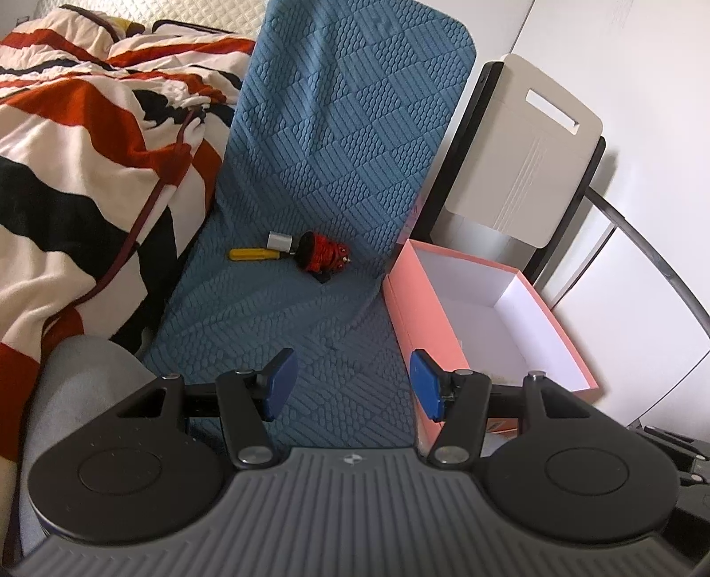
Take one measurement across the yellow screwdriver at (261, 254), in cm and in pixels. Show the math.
True span ~ 10.3 cm
Endpoints: (227, 254), (281, 254)
Apparent span = 281 - 227 = 54 px
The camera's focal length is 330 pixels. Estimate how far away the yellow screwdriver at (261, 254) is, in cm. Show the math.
Distance = focal length * true span / apparent span = 330 * 10.3 / 54 = 62.9 cm
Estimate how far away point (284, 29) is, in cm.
42.0
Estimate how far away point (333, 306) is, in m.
0.590
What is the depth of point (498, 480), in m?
0.049
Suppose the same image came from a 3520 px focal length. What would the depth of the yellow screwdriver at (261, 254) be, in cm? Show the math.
Distance = focal length * true span / apparent span = 3520 * 10.3 / 54 = 671.4 cm
